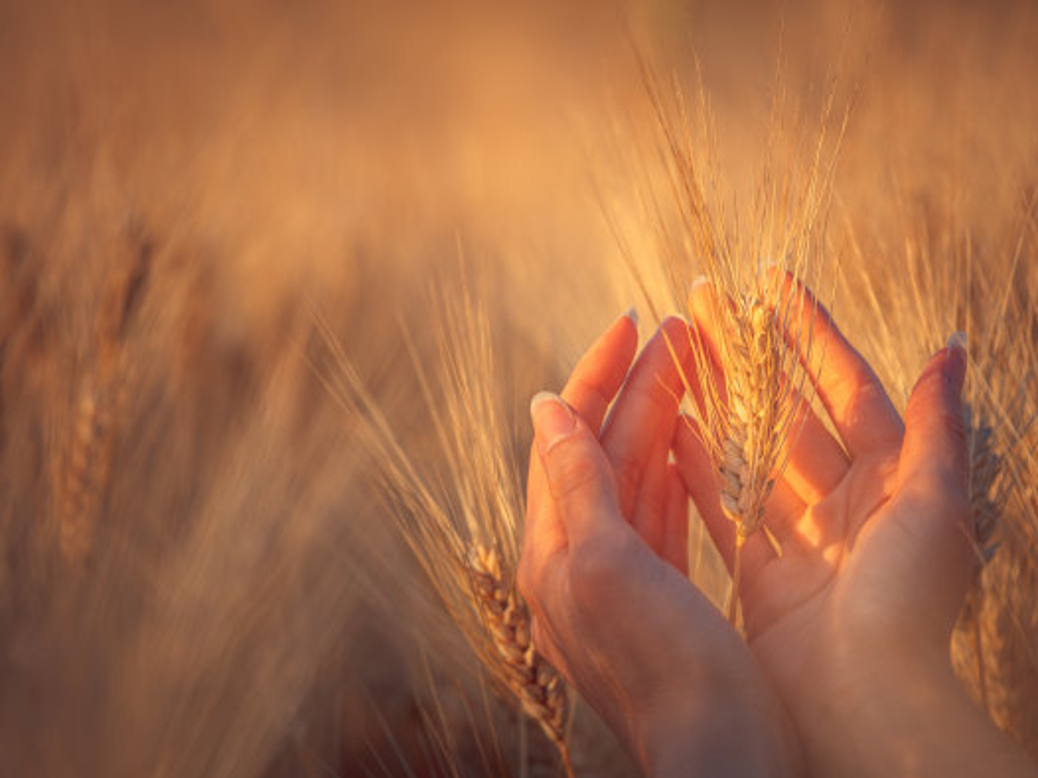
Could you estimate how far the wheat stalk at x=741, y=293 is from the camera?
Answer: 0.320 meters
